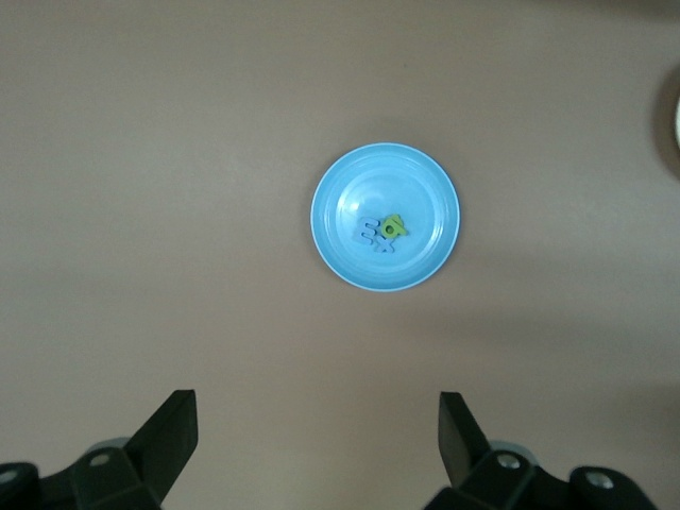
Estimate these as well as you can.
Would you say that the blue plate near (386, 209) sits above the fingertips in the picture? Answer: yes
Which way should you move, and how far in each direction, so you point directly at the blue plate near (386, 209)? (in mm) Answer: right 69 mm, up 95 mm
